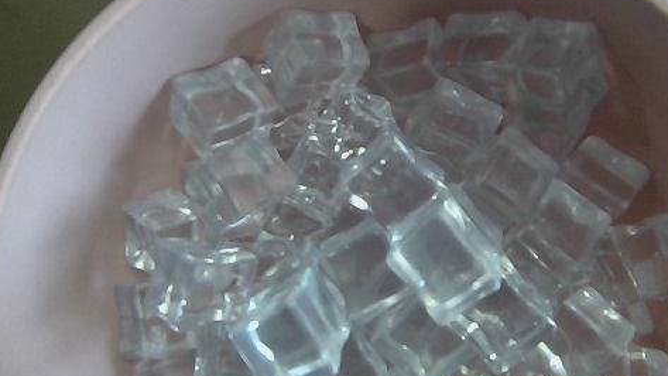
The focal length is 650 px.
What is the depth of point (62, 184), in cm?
17.2
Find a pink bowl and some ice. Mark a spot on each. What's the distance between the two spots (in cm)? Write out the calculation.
Pink bowl: at (92, 146), depth ≈ 17.7 cm
Ice: at (223, 101), depth ≈ 19.5 cm
Gap across the image ≈ 3.5 cm
Depth gap = 19.5 - 17.7 = 1.8 cm
Total distance = √(gap across the image² + depth gap²) = √(3.5² + 1.8²) = 3.9 cm
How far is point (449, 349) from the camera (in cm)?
19.3
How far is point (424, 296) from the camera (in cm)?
17.3
